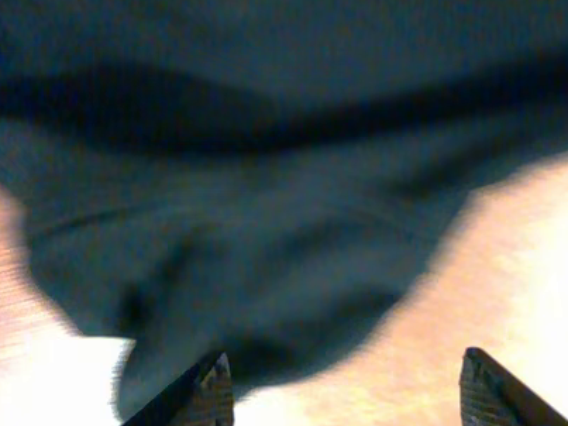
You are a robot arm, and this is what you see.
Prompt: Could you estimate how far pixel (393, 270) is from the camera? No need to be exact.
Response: 0.18 m

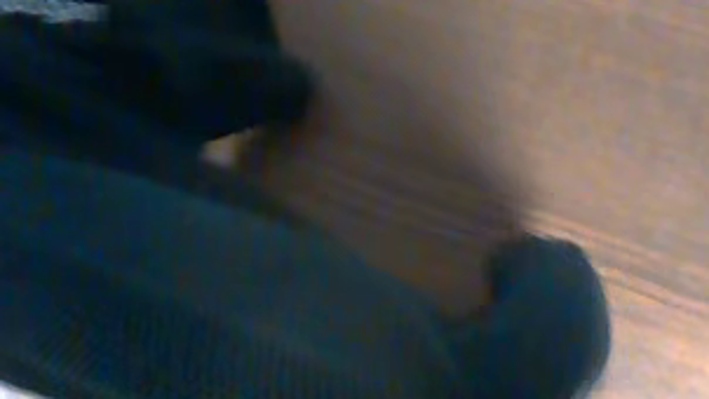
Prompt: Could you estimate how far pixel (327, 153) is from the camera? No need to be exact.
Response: 0.50 m

